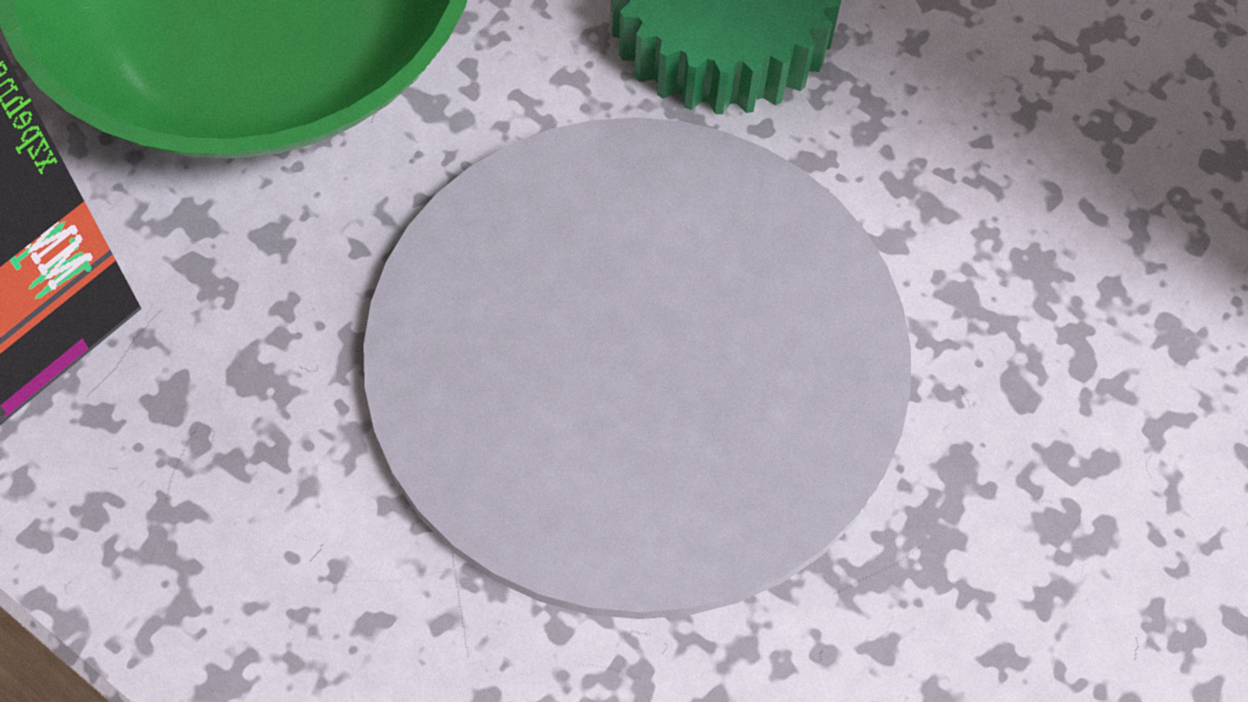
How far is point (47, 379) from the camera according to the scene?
27.2 centimetres

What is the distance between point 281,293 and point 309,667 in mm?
68

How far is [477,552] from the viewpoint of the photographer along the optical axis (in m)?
0.259

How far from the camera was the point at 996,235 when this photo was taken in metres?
0.292

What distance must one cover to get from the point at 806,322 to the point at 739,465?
0.097 ft

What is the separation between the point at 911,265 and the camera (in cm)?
28.9

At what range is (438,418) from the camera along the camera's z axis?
0.269 metres

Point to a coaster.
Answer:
(636, 367)

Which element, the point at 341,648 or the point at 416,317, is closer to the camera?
the point at 341,648

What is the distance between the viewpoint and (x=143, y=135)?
0.885 ft

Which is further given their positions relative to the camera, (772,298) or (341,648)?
(772,298)

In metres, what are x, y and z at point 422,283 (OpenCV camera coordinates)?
(-0.035, -0.012, 0.280)

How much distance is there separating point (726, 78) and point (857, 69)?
0.100ft

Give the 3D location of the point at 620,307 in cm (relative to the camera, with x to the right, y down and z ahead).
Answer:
(-0.1, -0.7, 27.9)

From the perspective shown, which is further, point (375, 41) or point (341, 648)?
point (375, 41)

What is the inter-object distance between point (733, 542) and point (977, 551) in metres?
0.041

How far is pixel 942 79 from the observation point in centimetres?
30.7

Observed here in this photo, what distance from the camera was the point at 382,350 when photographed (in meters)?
0.275
